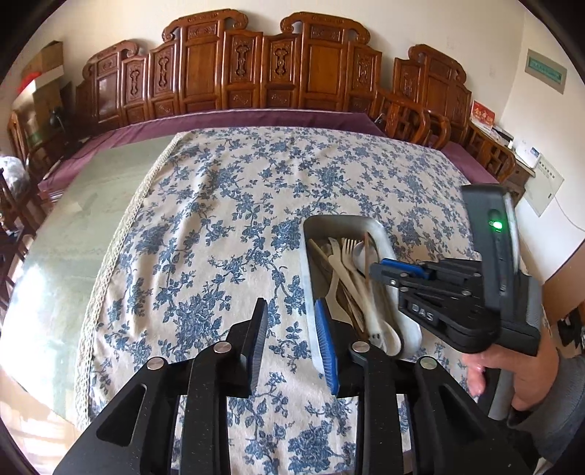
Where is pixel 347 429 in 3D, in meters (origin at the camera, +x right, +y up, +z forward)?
(0.063, -0.205, 0.188)

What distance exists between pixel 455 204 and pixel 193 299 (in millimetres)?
633

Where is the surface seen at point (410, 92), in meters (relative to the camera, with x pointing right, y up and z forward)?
(0.757, 1.006, 1.037)

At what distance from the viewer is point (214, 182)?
43.3cm

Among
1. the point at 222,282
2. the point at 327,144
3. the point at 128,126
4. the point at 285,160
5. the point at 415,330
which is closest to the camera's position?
the point at 415,330

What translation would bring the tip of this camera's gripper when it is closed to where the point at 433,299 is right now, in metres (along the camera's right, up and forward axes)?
(0.101, -0.002, 0.005)

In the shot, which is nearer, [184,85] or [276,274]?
[276,274]

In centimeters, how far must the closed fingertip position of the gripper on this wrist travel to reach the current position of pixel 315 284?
17.8

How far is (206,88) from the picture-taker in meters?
0.981

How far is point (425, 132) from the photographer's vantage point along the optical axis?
0.718 meters

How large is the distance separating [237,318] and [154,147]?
588mm

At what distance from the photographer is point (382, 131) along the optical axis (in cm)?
103.1

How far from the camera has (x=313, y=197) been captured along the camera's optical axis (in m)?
0.423

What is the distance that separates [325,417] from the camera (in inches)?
7.75

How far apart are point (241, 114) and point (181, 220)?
0.910m

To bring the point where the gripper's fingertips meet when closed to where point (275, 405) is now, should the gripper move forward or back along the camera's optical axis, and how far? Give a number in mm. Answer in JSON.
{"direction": "forward", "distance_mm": 74}

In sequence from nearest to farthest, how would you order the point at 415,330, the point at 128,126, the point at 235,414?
the point at 235,414 → the point at 415,330 → the point at 128,126

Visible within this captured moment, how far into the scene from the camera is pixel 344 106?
1.117m

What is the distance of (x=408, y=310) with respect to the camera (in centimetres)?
14.5

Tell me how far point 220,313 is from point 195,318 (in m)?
0.035

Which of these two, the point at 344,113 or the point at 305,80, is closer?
the point at 305,80

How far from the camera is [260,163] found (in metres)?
0.487

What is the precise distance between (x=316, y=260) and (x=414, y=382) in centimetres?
26.6

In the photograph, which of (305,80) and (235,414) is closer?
(235,414)

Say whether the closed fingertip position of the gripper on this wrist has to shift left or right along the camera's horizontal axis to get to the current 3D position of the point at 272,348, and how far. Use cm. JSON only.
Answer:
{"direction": "left", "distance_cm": 2.2}

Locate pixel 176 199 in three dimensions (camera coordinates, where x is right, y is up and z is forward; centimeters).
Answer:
(-22.7, 9.7, 39.4)

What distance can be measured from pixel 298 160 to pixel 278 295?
1.144 feet
